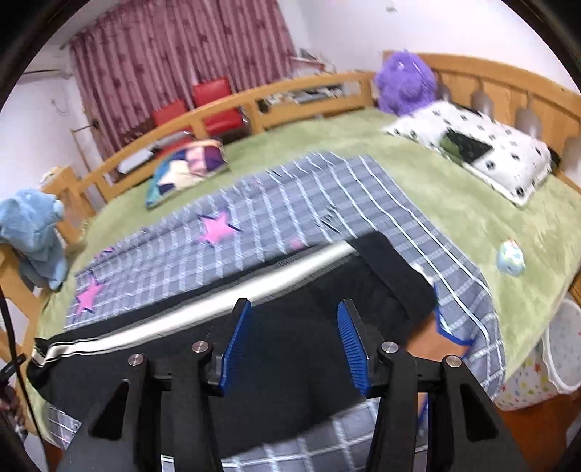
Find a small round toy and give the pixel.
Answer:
(510,257)

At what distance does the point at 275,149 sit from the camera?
84.9 cm

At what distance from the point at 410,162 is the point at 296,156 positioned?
38.8 centimetres

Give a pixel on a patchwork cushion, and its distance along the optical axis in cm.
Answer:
[189,170], 75.9 cm

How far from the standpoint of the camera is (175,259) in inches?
18.29

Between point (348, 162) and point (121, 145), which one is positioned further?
point (121, 145)

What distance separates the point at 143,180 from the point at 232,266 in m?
0.998

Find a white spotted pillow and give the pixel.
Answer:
(483, 153)

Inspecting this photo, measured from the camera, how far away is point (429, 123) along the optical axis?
65.2 cm

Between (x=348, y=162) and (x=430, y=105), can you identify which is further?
(x=430, y=105)

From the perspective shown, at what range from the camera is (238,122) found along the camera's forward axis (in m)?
1.640

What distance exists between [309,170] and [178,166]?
1.848 ft

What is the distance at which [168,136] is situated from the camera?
1606 millimetres

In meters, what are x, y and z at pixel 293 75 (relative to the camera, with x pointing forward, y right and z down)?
(1.582, -0.017, -1.543)

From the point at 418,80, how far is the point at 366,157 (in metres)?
0.702

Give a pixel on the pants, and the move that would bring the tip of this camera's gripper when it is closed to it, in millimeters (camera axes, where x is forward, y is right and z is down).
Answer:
(290, 348), offset (120, -6, 86)

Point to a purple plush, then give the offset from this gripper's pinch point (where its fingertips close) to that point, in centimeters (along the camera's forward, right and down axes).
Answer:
(403, 84), offset (64.0, 52.0, -81.9)

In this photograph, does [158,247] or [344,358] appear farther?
[158,247]

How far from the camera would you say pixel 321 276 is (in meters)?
0.293

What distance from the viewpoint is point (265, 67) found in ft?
5.993

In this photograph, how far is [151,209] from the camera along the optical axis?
0.742 m

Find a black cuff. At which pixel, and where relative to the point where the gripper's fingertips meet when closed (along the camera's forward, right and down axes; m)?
(392, 268), offset (0.129, 0.120, -0.009)

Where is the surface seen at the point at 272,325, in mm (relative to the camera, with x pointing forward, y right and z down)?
(277, -29, 101)
